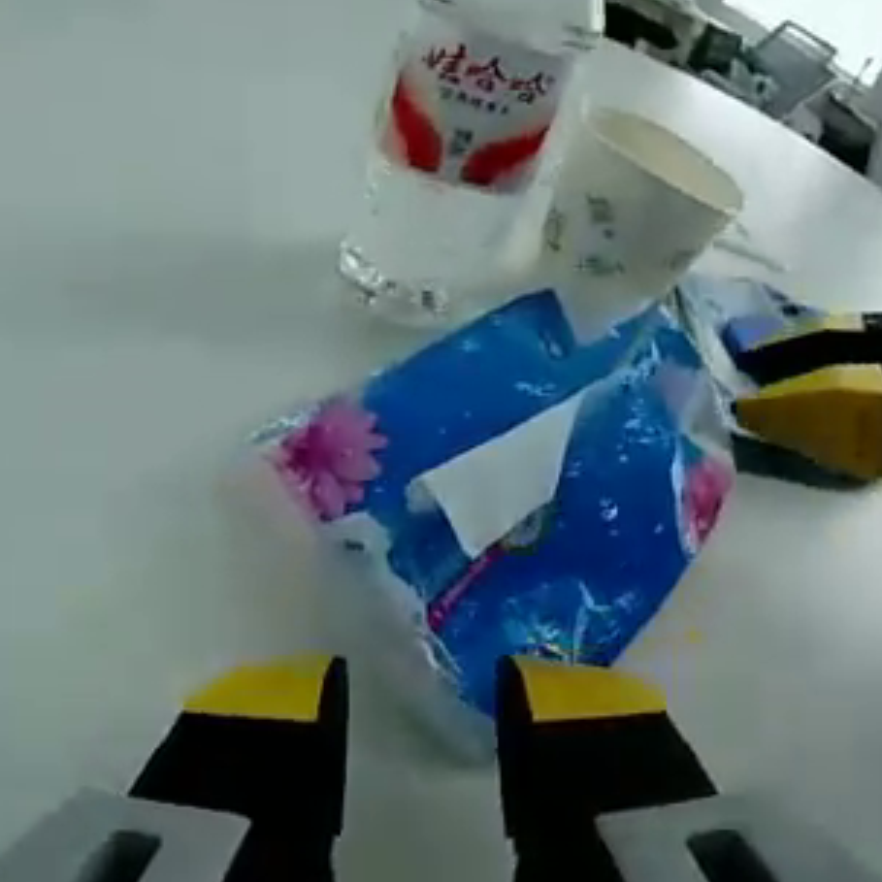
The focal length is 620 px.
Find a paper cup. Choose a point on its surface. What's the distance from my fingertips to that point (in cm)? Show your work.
Where the fingertips would meet: pixel (446, 605), depth ≈ 12.4 cm
Paper cup: pixel (638, 199), depth ≈ 21.1 cm
Ahead = object depth − fingertip depth = 21.1 − 12.4 = 8.7 cm
Right of the fingertips ≈ 6.8 cm
Down from the fingertips ≈ -11.2 cm
Total distance = √(ahead² + right² + down²) = √(8.7² + 6.8² + (-11.2)²) = 15.7 cm
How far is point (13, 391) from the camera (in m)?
0.155
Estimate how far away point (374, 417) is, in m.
0.149
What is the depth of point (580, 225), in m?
0.232
